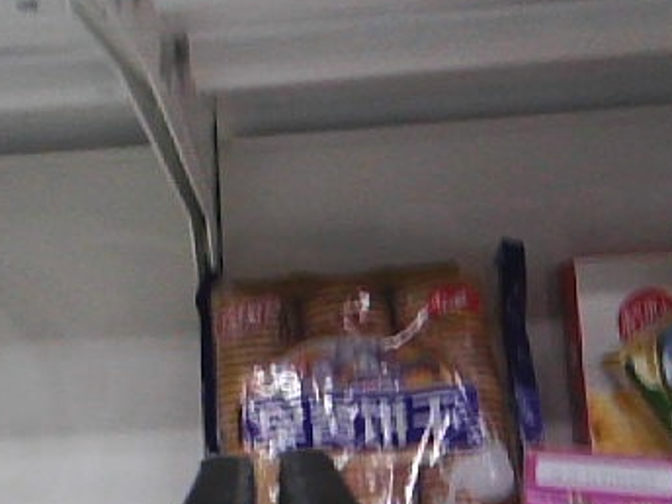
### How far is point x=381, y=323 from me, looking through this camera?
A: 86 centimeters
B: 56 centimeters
B

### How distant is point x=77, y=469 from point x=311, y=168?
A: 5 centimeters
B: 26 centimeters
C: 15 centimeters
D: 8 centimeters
B

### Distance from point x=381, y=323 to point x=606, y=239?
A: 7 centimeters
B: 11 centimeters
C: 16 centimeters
C

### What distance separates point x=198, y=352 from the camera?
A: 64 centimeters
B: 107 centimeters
A

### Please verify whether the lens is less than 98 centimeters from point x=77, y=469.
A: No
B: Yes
B

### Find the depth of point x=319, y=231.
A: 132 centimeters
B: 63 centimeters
B

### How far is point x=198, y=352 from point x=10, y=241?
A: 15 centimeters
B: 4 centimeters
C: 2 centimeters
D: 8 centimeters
A

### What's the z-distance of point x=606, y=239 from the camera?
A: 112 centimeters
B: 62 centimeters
B

